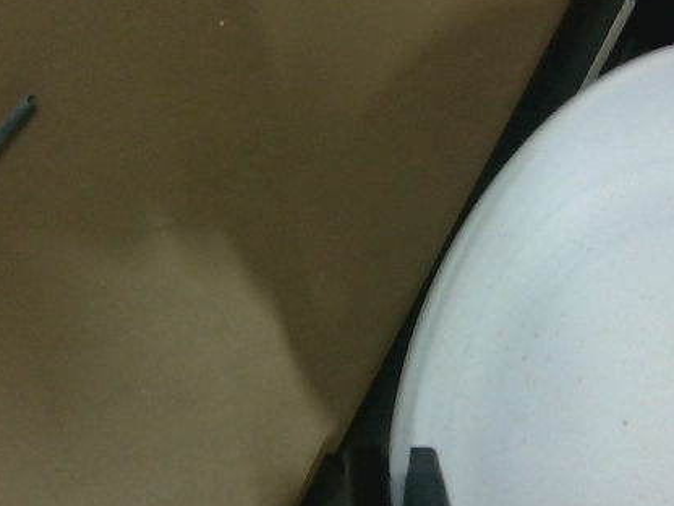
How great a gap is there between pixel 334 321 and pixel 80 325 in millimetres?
70

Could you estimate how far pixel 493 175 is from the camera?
217mm

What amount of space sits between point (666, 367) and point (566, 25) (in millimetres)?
98

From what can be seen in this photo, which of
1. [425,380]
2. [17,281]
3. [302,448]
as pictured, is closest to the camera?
[425,380]

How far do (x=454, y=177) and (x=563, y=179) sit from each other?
5.9cm

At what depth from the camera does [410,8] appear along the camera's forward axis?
0.201 meters

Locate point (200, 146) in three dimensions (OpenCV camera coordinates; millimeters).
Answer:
(-35, -27, 190)

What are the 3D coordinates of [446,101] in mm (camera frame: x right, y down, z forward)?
(31, -43, 212)

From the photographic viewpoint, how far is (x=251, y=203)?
199 millimetres

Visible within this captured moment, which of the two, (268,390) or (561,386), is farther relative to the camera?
(268,390)

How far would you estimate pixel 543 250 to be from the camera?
16.9 centimetres

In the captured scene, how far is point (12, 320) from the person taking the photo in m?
0.183

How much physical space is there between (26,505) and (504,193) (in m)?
0.145

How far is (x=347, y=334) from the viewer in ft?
0.722

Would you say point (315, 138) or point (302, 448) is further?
point (302, 448)

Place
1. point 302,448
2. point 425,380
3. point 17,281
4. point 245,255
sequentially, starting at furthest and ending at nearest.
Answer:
point 302,448 > point 245,255 > point 17,281 > point 425,380

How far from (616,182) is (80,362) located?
13.8 cm

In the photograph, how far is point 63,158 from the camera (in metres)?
0.178

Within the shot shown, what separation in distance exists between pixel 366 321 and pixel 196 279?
5.3 centimetres

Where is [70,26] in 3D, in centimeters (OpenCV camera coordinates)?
(-6.1, -5.2, 17.1)

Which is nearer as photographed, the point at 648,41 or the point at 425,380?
the point at 425,380

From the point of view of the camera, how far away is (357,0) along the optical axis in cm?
19.5

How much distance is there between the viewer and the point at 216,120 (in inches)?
7.46
